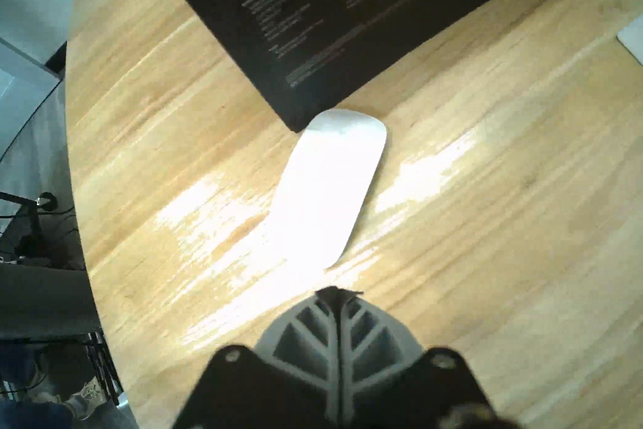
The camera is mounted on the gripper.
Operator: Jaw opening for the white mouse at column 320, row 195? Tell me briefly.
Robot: That'd be about 0.058 metres.
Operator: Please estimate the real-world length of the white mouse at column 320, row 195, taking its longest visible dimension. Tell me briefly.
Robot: Roughly 0.109 metres.
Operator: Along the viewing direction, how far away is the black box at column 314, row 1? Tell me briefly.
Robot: Roughly 0.136 metres.
